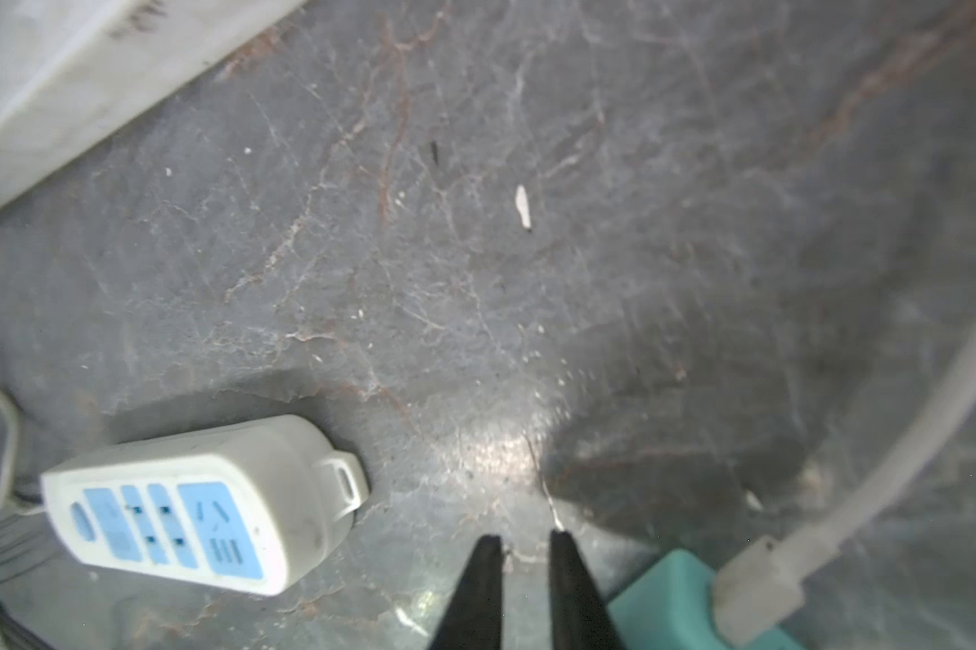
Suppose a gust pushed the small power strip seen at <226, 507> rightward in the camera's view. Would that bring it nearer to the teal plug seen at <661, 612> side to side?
yes
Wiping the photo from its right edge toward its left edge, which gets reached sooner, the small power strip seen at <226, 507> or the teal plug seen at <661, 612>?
the teal plug
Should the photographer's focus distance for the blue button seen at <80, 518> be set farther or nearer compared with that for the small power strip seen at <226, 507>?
farther
